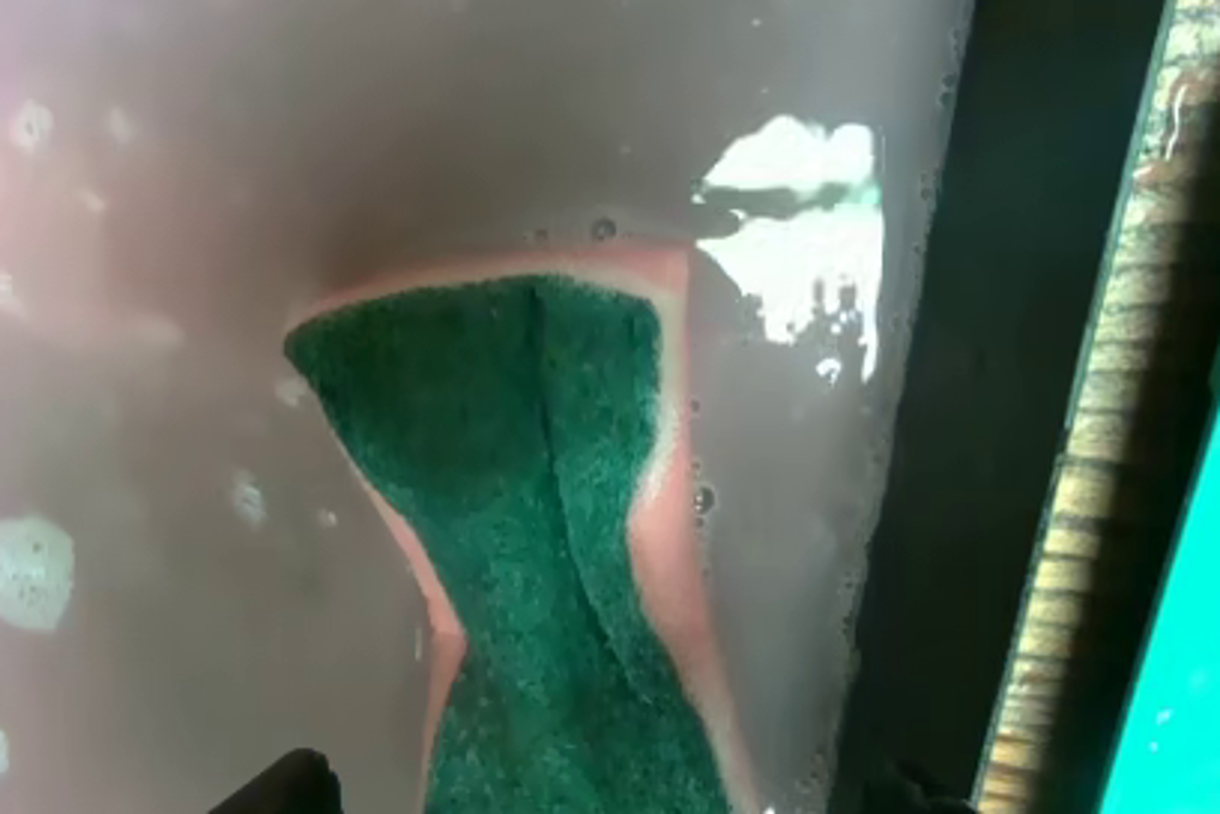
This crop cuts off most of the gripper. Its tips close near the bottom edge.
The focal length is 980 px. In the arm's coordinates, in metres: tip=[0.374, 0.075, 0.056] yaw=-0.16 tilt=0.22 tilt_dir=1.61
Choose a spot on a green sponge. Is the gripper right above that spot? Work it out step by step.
Green sponge: pixel (533, 543)
Where the gripper would land: (597, 687)
Error right in the picture ≈ -0.008 m
Error up in the picture ≈ 0.018 m
Picture right, in the arm's axes = (cos(yaw), sin(yaw)) = (cos(-0.16), sin(-0.16)) = (0.987, -0.159)
Picture up, in the arm's axes = (-sin(yaw), cos(yaw)) = (0.159, 0.987)
Move = error right × picture right + error up × picture up = -0.008 × (0.987, -0.159) + 0.018 × (0.159, 0.987) = (-0.005, 0.019) m
New position = tip + move = (0.374, 0.075) + (-0.005, 0.019) = (0.369, 0.094) m
Distance to move = √((-0.005)² + 0.019²) = 0.01965 m
Lined up (within 0.02 m)? 0.01965 < 0.02, so yes
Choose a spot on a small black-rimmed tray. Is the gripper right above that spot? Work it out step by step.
Small black-rimmed tray: pixel (1030, 366)
Where the gripper would land: (597, 687)
Error right in the picture ≈ 0.048 m
Error up in the picture ≈ 0.039 m
Picture right, in the arm's axes = (cos(yaw), sin(yaw)) = (cos(-0.16), sin(-0.16)) = (0.987, -0.159)
Picture up, in the arm's axes = (-sin(yaw), cos(yaw)) = (0.159, 0.987)
Move = error right × picture right + error up × picture up = 0.048 × (0.987, -0.159) + 0.039 × (0.159, 0.987) = (0.054, 0.031) m
New position = tip + move = (0.374, 0.075) + (0.054, 0.031) = (0.428, 0.106) m
Distance to move = √(0.054² + 0.031²) = 0.062 m
Lined up (within 0.02 m)? 0.062 ≥ 0.02, so no
